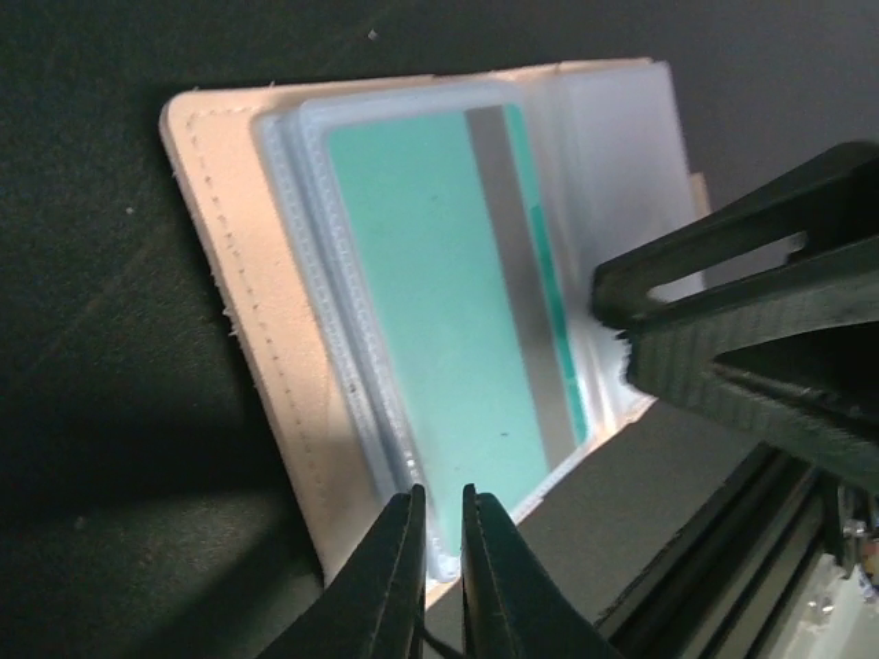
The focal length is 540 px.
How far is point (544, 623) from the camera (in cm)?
5.4
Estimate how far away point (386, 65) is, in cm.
10.9
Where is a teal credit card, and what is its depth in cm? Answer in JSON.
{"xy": [437, 188], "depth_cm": 10.4}
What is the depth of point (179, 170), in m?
0.08
